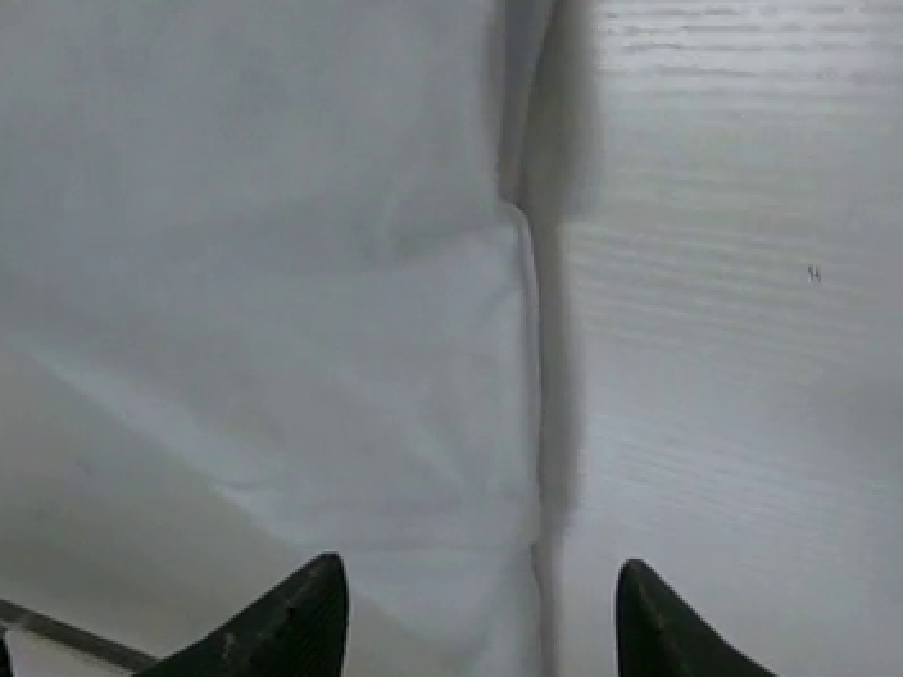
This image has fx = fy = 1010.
In this image, is the cloth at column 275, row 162 less than 86 millimeters from the tips of the fingers?
A. No
B. Yes
=> A
